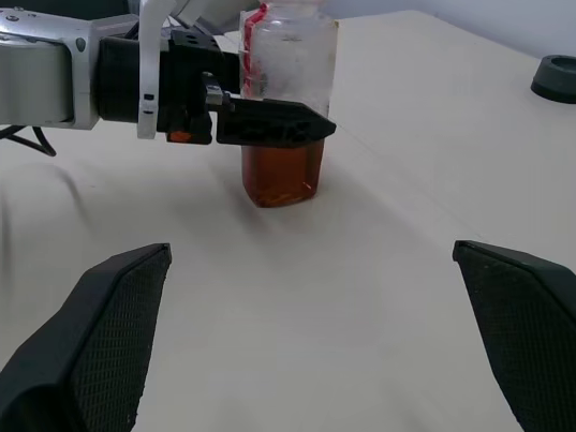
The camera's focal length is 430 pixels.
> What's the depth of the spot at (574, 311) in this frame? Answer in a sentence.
The distance from the camera to the spot at (574, 311) is 0.068m.
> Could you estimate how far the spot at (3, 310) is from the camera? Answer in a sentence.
From where the picture was taken, the spot at (3, 310) is about 0.239m away.
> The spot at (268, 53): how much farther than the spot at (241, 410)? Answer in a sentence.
The range offset of the spot at (268, 53) beyond the spot at (241, 410) is 0.051m.
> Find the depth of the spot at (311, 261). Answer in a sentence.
The camera is separated from the spot at (311, 261) by 0.283m.
